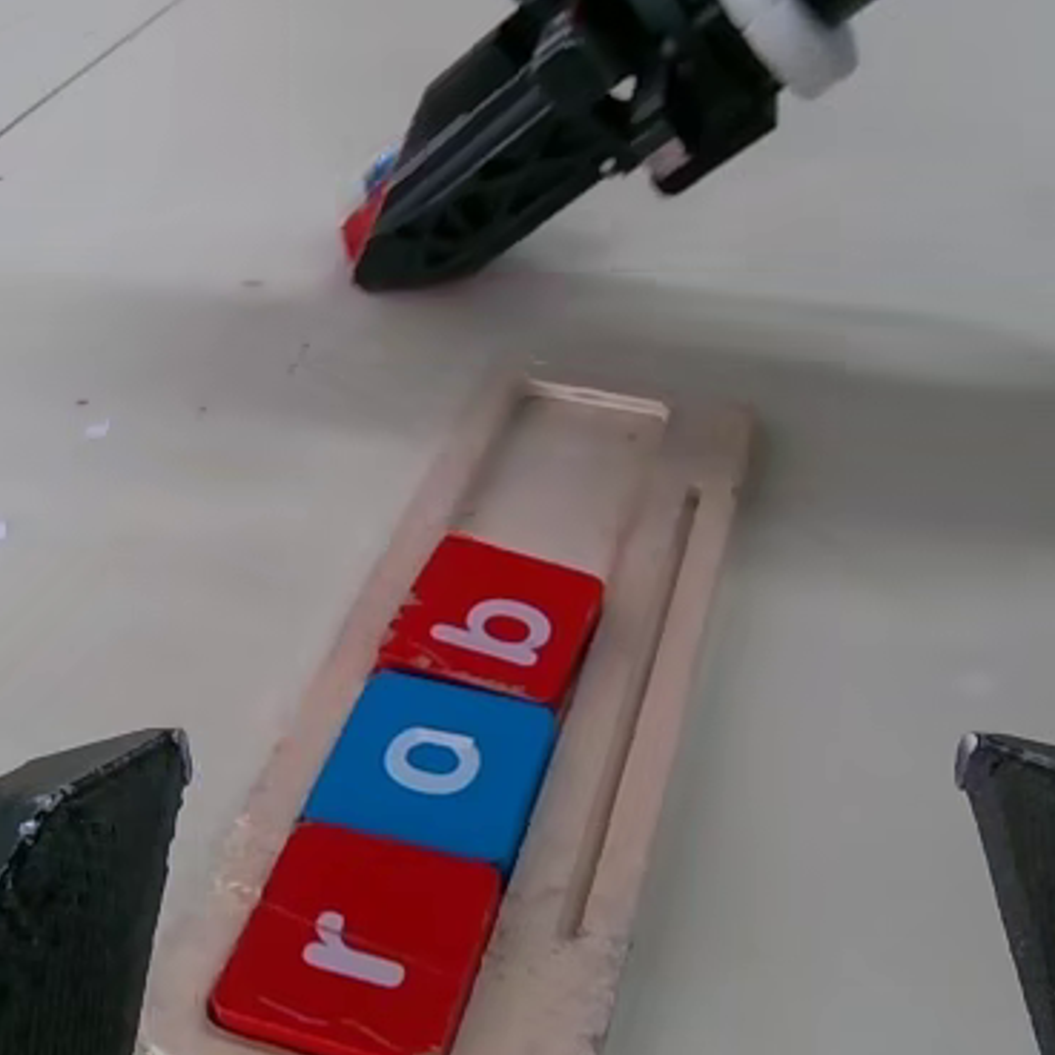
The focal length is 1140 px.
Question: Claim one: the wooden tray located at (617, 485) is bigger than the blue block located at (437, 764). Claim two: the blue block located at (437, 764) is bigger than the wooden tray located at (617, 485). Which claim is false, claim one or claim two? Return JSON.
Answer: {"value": "claim two"}

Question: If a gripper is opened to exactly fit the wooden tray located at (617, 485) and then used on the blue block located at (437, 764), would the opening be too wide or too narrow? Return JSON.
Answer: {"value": "too wide"}

